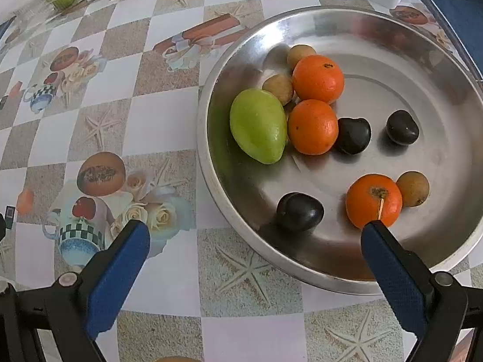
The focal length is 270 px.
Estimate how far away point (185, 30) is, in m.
0.266
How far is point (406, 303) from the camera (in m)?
0.065
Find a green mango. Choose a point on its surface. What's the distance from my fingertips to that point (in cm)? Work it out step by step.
Where the fingertips would meet: pixel (255, 222), depth ≈ 12.9 cm
Green mango: pixel (258, 118), depth ≈ 17.1 cm
Forward = object depth − fingertip depth = 17.1 − 12.9 = 4.2 cm
Right of the fingertips ≈ 0.2 cm
Down from the fingertips ≈ -5.5 cm
Total distance = √(forward² + right² + down²) = √(4.2² + 0.2² + (-5.5)²) = 6.9 cm
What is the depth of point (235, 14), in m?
0.269
